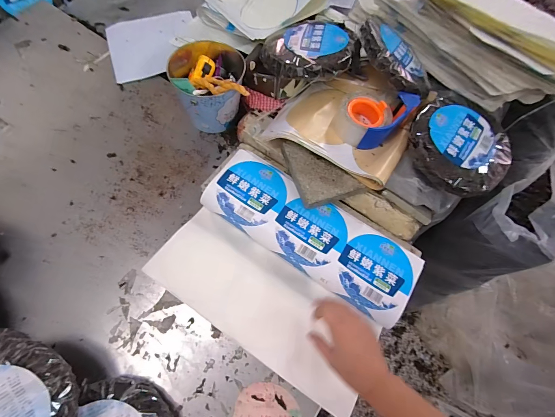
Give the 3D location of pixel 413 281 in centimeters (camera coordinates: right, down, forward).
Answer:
(24.9, 13.4, 54.5)

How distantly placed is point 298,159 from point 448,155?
27.3cm

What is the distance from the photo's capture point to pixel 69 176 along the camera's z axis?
0.625 m

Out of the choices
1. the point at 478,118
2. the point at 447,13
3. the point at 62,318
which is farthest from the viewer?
the point at 447,13

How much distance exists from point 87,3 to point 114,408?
1038 millimetres

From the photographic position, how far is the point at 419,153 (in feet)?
1.819

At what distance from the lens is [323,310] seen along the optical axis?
1.495 feet

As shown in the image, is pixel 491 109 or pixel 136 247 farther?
pixel 491 109

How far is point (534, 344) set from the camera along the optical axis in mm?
1122

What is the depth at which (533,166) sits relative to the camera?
0.616 m

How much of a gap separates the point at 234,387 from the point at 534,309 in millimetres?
1243

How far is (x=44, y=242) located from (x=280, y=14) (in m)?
0.706

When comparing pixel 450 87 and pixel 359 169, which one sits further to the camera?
pixel 450 87

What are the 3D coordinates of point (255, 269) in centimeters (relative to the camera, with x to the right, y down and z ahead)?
(-4.4, 12.1, 57.8)

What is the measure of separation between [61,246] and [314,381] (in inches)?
21.33

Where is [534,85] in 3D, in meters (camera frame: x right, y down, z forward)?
(0.481, -0.230, 0.569)

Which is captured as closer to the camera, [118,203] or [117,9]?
[118,203]

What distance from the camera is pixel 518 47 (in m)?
0.586

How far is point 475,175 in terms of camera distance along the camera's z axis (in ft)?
1.791

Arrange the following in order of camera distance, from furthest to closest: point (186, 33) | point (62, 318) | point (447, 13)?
point (186, 33), point (447, 13), point (62, 318)

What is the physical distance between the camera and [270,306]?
0.555 metres

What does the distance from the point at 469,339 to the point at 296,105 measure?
43.14 inches

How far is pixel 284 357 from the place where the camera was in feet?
1.694
